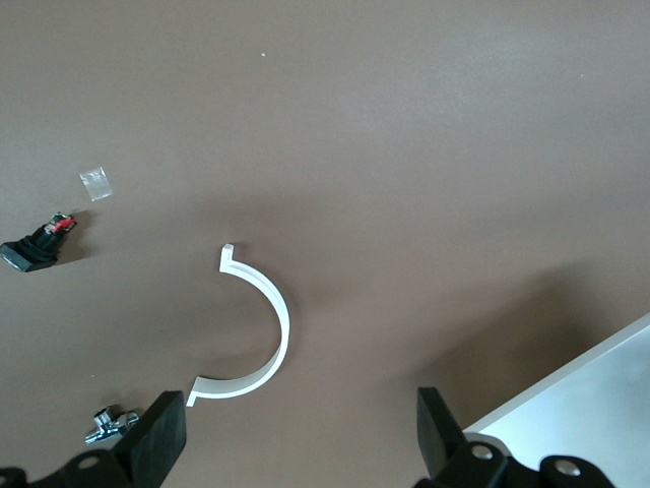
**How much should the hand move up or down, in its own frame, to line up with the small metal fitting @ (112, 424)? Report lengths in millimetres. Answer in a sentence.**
In the gripper's own frame, the vertical correction needed to align with the small metal fitting @ (112, 424) is 170 millimetres down.

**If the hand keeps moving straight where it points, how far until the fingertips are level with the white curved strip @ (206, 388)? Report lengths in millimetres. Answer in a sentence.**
The gripper's remaining advance to be level with the white curved strip @ (206, 388) is 282 millimetres.

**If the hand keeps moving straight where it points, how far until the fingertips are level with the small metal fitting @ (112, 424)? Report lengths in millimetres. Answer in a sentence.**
The gripper's remaining advance to be level with the small metal fitting @ (112, 424) is 281 millimetres.

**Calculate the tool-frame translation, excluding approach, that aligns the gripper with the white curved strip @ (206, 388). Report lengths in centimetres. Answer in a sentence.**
The in-plane displacement from the gripper axis to the white curved strip @ (206, 388) amounts to 13.2 centimetres left and 12.6 centimetres down.

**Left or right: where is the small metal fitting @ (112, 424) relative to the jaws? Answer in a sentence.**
For alignment with the small metal fitting @ (112, 424), the direction of travel is left.

